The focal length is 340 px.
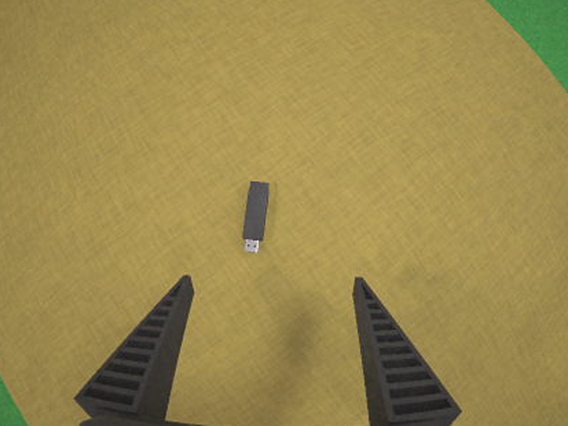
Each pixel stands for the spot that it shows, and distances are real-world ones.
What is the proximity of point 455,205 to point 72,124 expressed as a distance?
27.5 centimetres

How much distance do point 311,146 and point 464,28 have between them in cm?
18.0

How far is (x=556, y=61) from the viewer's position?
3.584ft

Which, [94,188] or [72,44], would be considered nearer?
[94,188]

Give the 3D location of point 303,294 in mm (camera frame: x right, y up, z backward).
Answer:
(11, -47, -188)

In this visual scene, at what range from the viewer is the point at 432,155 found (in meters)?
0.205

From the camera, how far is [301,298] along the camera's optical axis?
0.188 m

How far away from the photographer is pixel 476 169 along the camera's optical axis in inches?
8.01

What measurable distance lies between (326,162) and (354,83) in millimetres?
63

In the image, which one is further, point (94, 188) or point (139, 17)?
point (139, 17)

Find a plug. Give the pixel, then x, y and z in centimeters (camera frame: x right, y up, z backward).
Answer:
[255,216], at (-1.6, -0.2, -19.0)

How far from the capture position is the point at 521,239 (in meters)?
0.194

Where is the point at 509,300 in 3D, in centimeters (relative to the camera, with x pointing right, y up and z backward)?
(15.1, -5.7, -18.6)

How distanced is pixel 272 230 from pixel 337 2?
18.8 cm

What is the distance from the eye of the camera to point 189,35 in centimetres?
22.4

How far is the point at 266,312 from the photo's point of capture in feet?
0.610

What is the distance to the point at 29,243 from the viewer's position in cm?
19.3
